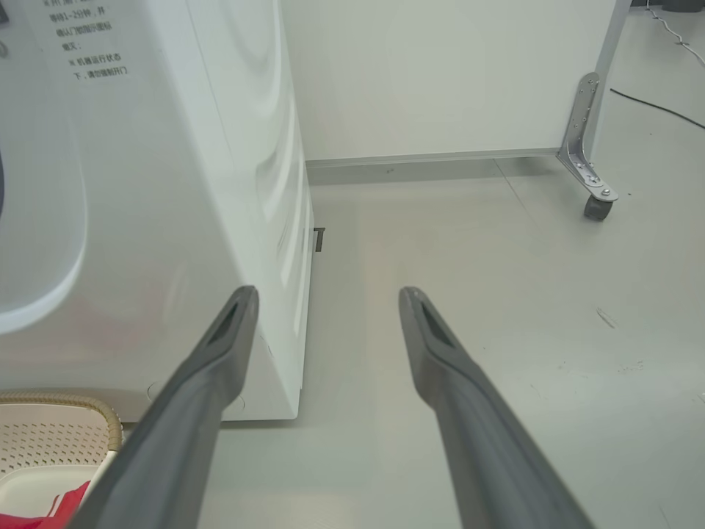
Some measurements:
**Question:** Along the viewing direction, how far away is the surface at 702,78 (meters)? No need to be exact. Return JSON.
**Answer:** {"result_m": 1.26}

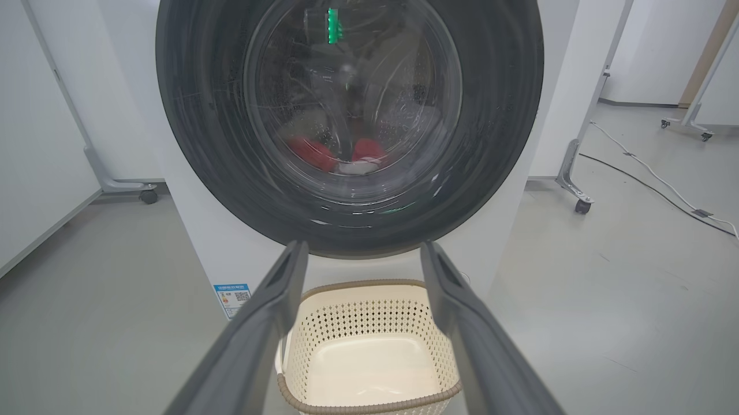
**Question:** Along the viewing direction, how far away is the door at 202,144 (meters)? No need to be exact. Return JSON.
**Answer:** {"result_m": 0.35}

